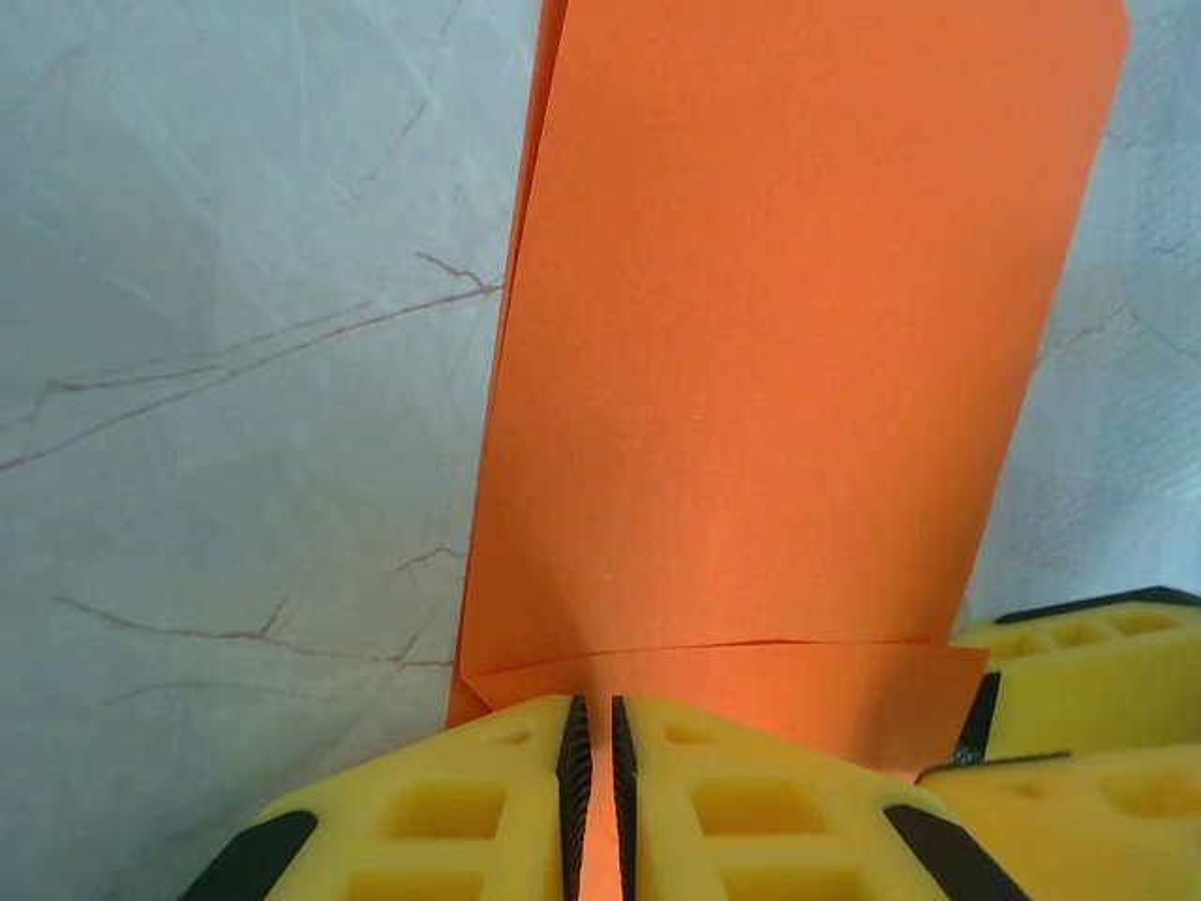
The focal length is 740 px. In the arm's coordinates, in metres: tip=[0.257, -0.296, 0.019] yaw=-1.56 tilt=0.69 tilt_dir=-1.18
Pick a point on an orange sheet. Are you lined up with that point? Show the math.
Orange sheet: pixel (794, 220)
Spot straight below the gripper: (585, 724)
Gap right in the image ≈ 0.034 m
Gap up in the image ≈ 0.063 m
Image right, in the arm's axes = (cos(yaw), sin(yaw)) = (cos(-1.56), sin(-1.56)) = (0.011, -1.000)
Image up, in the arm's axes = (-sin(yaw), cos(yaw)) = (1.000, 0.011)
Move = gap right * image right + gap up * image up = 0.034 * (0.011, -1.000) + 0.063 * (1.000, 0.011) = (0.063, -0.033) m
Goal = tip + move = (0.257, -0.296) + (0.063, -0.033) = (0.320, -0.329) m
Length of the move = sqrt(0.063^2 + (-0.033)^2) = 0.071 m
Lined up (within 0.02 m)? 0.071 >= 0.02, so no
